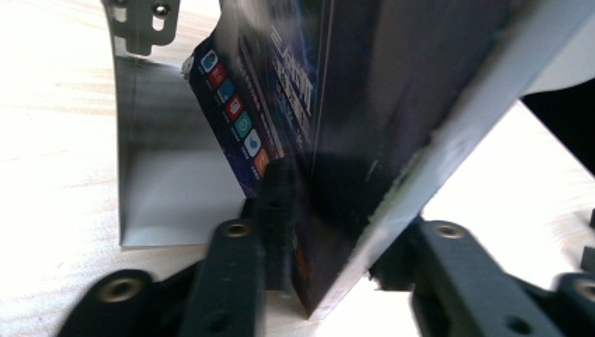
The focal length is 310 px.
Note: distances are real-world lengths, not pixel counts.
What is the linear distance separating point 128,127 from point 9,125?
5.2 cm

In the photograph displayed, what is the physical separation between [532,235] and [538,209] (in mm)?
47

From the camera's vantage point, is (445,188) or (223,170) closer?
(223,170)

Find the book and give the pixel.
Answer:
(364,106)

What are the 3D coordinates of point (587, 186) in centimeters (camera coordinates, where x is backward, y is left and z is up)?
(-38.6, -36.9, -2.2)

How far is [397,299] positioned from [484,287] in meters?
0.133

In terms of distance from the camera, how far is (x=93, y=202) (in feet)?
0.469

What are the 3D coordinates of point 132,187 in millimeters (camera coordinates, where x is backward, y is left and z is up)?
(-154, 84, -10)

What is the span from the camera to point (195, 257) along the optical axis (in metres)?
0.146

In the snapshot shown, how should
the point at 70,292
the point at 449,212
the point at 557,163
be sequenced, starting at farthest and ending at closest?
the point at 557,163, the point at 449,212, the point at 70,292

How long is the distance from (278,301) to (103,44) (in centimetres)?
20.3

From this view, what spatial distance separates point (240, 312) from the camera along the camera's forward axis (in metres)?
0.050

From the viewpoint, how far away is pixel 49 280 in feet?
0.391

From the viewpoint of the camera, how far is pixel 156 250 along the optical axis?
5.55 inches

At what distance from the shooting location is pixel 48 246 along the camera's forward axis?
126 millimetres

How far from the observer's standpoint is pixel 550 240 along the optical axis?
0.907ft

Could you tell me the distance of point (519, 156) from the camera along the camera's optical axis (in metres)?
0.358

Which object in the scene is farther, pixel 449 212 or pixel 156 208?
pixel 449 212
